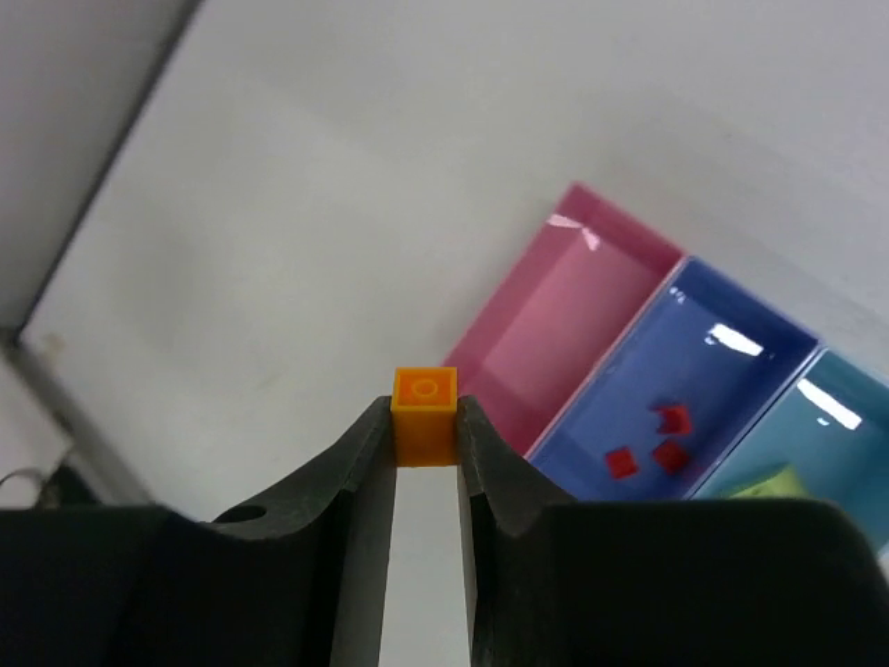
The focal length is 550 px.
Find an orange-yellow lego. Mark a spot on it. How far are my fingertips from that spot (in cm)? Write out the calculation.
Where the fingertips would meet: pixel (428, 408), depth ≈ 14.9 cm
Orange-yellow lego: pixel (424, 395), depth ≈ 13.7 cm
Ahead = object depth − fingertip depth = 13.7 − 14.9 = -1.2 cm
Right of the fingertips ≈ -0.1 cm
Down from the fingertips ≈ -0.5 cm
Distance = √(ahead² + right² + down²) = √((-1.2)² + (-0.1)² + (-0.5)²) = 1.3 cm
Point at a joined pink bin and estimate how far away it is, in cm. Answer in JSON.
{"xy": [593, 264], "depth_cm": 36.2}
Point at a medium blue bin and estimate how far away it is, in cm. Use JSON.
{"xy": [709, 350], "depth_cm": 33.3}
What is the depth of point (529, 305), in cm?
37.5
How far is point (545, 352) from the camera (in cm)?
37.0
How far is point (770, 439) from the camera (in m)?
0.318
